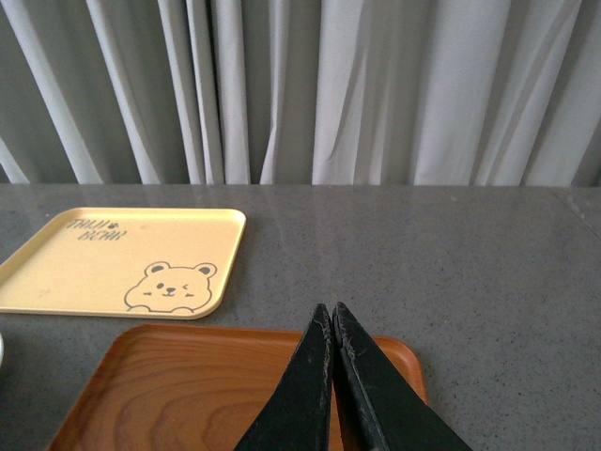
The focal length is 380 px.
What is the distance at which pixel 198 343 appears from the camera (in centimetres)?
38.8

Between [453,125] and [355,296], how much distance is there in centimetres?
33.9

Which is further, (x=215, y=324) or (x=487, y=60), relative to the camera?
(x=487, y=60)

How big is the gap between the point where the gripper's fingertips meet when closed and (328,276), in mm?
379

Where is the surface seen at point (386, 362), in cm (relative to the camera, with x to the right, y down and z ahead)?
(1.7, 2.7, 7.6)

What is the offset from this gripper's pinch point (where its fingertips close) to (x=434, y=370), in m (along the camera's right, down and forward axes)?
(0.121, 0.114, 0.258)

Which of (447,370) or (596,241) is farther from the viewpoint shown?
(596,241)

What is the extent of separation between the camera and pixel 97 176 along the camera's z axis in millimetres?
711

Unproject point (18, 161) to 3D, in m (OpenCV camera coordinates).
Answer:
(-0.539, -0.131, 0.707)

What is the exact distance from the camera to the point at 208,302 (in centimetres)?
44.1

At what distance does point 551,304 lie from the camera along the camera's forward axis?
16.87 inches

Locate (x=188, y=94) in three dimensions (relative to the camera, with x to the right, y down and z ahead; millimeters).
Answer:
(-182, -219, 603)

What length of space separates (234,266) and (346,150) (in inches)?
11.25

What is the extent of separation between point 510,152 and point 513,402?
439 mm

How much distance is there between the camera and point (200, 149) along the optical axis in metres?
0.670

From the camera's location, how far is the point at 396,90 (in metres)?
0.595

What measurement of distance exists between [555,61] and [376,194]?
320 millimetres

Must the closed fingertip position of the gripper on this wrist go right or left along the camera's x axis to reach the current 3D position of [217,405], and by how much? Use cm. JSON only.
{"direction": "left", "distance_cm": 8.2}

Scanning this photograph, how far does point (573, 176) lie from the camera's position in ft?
2.113

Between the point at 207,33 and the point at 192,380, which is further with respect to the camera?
the point at 207,33

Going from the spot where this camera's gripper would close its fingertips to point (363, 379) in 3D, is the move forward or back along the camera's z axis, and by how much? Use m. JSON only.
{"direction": "back", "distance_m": 0.030}

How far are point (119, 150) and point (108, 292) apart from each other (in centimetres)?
35.6

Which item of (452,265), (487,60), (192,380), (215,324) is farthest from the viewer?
(487,60)

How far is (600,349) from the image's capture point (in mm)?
375

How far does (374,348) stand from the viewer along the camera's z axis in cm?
8.0

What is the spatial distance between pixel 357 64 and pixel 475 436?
1.578ft

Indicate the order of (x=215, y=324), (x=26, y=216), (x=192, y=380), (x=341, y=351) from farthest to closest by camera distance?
1. (x=26, y=216)
2. (x=215, y=324)
3. (x=192, y=380)
4. (x=341, y=351)
